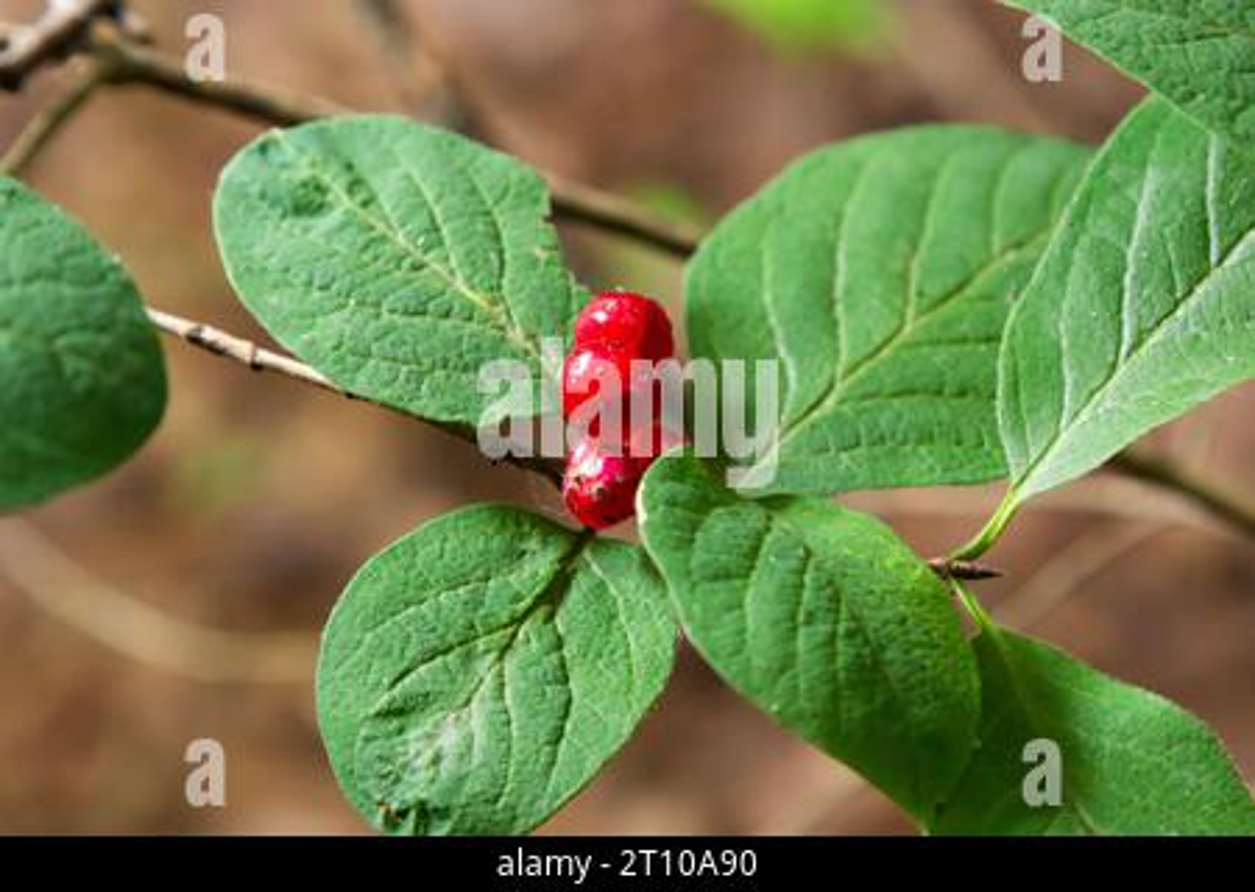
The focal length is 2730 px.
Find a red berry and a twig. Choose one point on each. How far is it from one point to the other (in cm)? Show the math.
Red berry: pixel (626, 327), depth ≈ 20.1 cm
Twig: pixel (316, 377), depth ≈ 20.2 cm
Gap in the image plane ≈ 2.3 cm
Depth gap = 20.2 − 20.1 = 0.1 cm
Total distance = √(gap in the image plane² + depth gap²) = √(2.3² + 0.1²) = 2.3 cm
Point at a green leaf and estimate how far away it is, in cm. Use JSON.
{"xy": [885, 299], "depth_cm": 22.0}
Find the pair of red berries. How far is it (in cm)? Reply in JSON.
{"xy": [595, 374], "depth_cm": 20.0}
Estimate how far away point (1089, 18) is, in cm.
18.9
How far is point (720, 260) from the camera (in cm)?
22.3
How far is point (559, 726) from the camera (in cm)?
19.1
